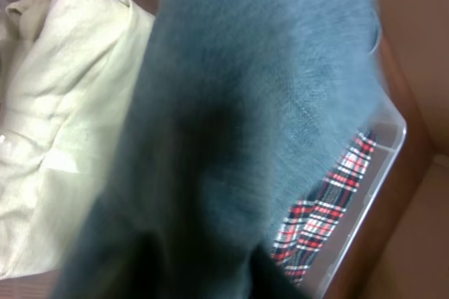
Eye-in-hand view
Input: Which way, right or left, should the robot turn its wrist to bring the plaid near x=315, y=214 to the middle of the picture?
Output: Right
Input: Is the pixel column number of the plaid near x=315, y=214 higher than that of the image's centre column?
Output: Yes
